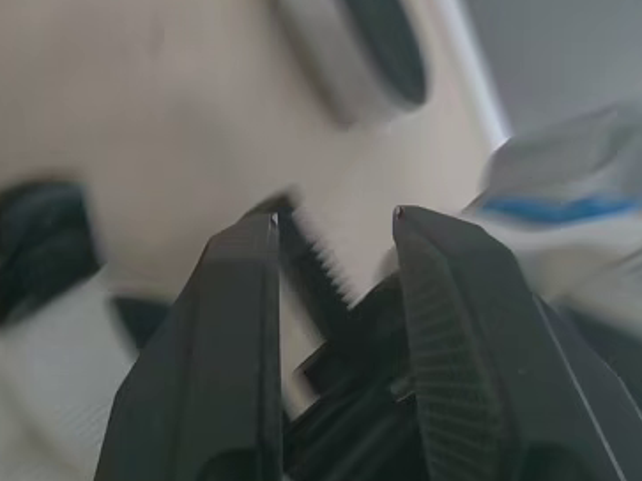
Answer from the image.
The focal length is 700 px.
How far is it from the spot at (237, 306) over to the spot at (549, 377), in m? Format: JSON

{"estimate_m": 0.030}

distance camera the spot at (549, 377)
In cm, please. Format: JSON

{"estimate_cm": 6.5}

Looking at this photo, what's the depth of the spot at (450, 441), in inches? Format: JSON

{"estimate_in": 3.0}

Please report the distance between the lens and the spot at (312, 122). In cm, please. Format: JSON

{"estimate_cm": 25.5}

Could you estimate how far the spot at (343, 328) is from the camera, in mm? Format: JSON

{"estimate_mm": 154}

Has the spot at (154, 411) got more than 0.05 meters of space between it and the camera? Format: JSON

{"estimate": true}

